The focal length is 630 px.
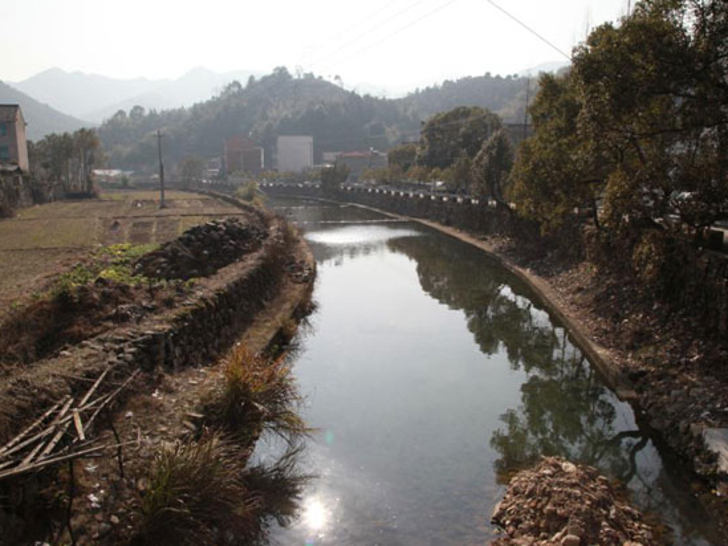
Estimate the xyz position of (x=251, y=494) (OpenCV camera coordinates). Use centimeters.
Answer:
(-166, 327, 923)

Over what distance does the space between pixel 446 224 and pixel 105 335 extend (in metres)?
37.4

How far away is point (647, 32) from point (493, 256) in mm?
20668

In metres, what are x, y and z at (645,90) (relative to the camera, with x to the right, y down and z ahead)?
(5.87, -3.81, 13.13)

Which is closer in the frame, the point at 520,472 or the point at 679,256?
the point at 520,472

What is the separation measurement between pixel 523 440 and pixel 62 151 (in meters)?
72.1

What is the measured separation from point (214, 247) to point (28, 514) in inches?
677

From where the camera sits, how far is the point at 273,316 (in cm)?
1825

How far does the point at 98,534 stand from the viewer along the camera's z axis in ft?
21.3

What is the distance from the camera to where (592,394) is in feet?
47.2

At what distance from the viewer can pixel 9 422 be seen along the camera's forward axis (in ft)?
22.6

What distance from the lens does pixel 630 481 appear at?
33.9 feet

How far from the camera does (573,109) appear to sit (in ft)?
74.5

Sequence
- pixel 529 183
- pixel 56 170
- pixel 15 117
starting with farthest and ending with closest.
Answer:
pixel 56 170, pixel 15 117, pixel 529 183

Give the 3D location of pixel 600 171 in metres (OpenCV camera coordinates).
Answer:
(7.21, -3.10, 19.20)

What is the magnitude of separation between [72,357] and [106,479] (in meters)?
2.70

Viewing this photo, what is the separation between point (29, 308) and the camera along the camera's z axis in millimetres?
11561

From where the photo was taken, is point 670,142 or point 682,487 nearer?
point 682,487

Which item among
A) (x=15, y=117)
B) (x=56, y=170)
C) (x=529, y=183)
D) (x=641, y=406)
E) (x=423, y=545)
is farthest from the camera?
(x=56, y=170)

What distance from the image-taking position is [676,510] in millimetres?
9369

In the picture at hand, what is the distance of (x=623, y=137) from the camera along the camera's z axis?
1459 cm

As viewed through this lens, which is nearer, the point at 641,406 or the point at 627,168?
the point at 641,406

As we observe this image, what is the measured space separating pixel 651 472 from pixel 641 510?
1470 mm
